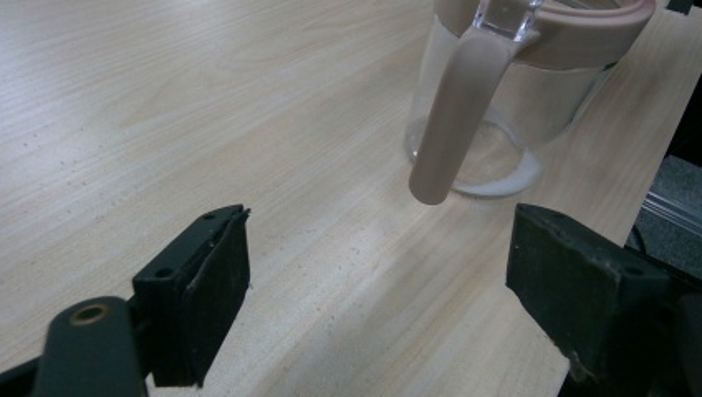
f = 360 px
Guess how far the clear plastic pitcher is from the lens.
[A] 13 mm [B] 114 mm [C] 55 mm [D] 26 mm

B

